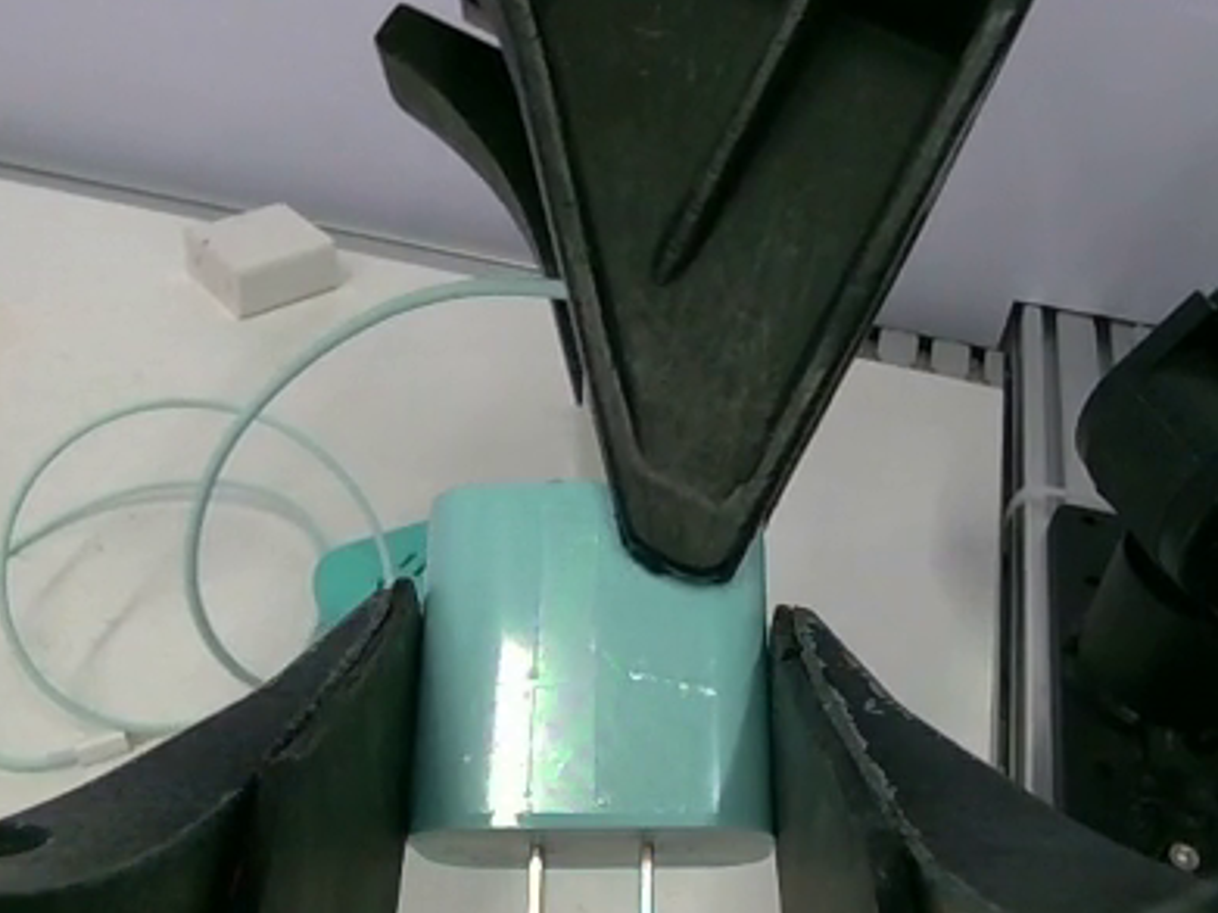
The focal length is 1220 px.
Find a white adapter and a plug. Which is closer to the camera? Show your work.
White adapter: pixel (260, 260), depth ≈ 60.0 cm
Plug: pixel (590, 733), depth ≈ 13.4 cm
Compare the depths: 13.4 < 60.0
Closer to the camera: plug
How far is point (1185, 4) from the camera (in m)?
0.577
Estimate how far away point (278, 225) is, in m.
0.623
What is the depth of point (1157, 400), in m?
0.376
